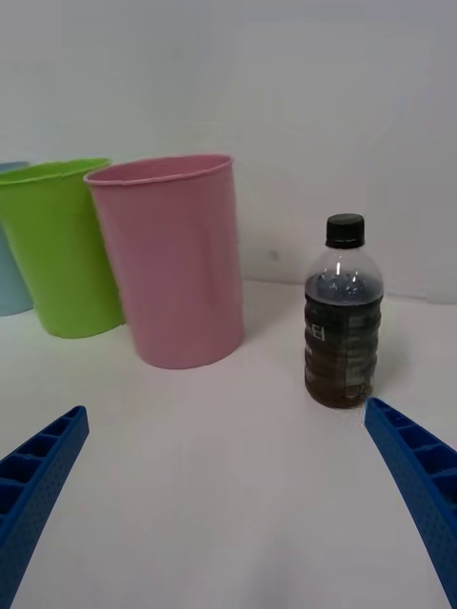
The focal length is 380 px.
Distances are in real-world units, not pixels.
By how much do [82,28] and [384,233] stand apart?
22.07 inches

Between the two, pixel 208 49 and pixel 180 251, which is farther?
pixel 208 49

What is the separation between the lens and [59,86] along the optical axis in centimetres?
64.7

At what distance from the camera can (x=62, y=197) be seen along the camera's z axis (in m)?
0.444

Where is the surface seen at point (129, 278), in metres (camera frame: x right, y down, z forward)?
(-0.104, -0.032, 0.408)

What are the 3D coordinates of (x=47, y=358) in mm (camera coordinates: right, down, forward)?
(-239, 68, 501)

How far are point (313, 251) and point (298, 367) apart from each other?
223 mm

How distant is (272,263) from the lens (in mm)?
625

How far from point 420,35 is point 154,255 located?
38.2 cm

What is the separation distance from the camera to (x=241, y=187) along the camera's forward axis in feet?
1.926

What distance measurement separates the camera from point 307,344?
0.361 m

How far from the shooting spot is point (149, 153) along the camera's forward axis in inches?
24.82

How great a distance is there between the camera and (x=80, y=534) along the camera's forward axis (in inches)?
11.19

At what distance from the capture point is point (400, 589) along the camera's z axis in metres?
0.233

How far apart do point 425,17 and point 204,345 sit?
17.20 inches

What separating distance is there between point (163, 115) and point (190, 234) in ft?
1.041

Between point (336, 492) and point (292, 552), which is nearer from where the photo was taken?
point (292, 552)

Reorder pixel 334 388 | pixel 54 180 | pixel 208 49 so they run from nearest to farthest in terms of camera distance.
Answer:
pixel 334 388 → pixel 54 180 → pixel 208 49

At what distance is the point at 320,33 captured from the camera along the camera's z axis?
449mm

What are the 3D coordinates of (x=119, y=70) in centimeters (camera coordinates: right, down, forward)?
(-16.6, -37.3, 58.3)

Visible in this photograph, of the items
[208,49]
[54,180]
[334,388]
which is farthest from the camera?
[208,49]

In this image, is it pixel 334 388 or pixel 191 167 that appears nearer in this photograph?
pixel 334 388

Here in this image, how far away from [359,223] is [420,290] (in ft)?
0.992
